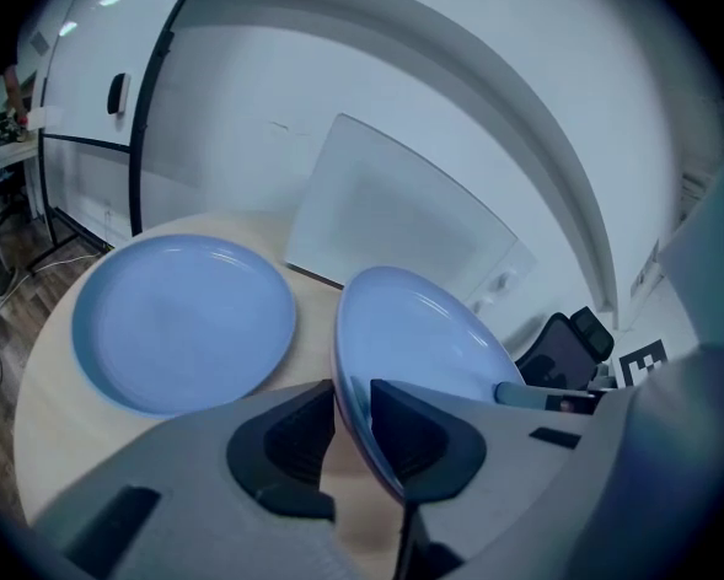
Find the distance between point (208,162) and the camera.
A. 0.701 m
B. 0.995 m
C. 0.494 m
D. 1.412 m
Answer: C.
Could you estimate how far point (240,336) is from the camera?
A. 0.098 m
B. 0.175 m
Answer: B.
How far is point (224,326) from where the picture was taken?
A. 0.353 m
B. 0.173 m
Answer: B.
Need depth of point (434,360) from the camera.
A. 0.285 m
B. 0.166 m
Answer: B.
